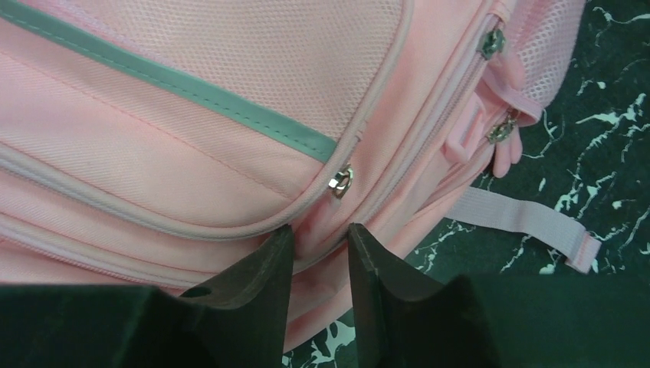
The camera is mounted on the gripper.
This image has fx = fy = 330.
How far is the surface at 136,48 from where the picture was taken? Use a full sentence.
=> From the lens, the surface at 136,48 is about 12 centimeters away.
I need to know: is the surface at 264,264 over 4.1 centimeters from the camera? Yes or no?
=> yes
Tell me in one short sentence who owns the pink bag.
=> I can't tell from the photo who owns the bag.
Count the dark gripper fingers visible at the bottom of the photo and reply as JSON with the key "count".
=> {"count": 2}
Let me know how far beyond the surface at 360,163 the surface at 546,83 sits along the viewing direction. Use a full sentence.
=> Along the optical axis, the surface at 546,83 is offset behind the surface at 360,163 by 4 centimeters.
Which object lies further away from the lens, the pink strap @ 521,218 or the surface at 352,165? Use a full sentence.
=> Between the surface at 352,165 and the pink strap @ 521,218, the one that lies farther from the camera is the pink strap @ 521,218.
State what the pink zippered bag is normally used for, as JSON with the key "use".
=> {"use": "carrying and storing belongings"}
